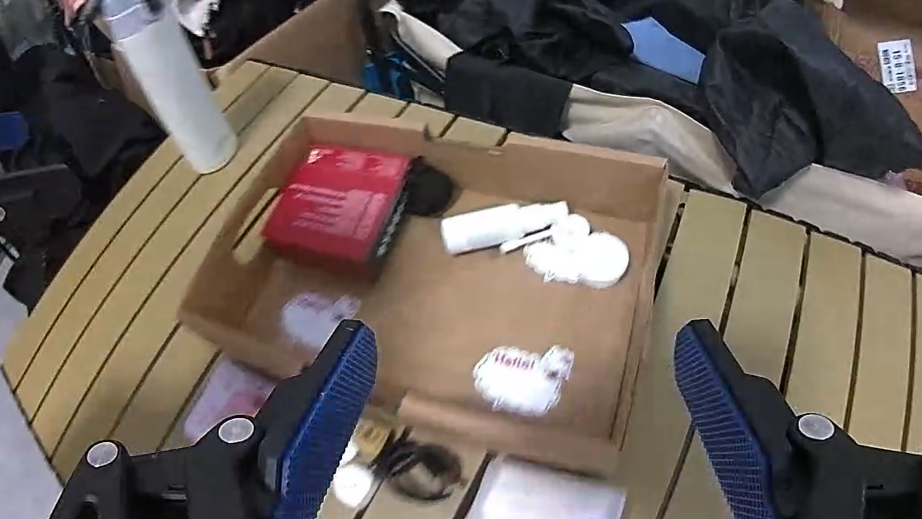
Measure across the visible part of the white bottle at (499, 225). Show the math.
Physical span ~ 9.9 cm
Edge pixels: (440, 238), (568, 212)
Span in pixels = sqrt((568 - 440)**2 + (238 - 212)**2) = 131 px
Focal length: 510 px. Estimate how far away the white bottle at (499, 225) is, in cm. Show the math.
Depth = focal length * physical span / span in pixels = 510 * 9.9 / 131 = 38.5 cm
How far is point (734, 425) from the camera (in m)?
0.079
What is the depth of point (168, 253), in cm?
41.3
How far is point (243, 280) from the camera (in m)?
0.365
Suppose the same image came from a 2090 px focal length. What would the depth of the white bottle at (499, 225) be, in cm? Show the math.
Depth = focal length * physical span / span in pixels = 2090 * 9.9 / 131 = 157.9 cm
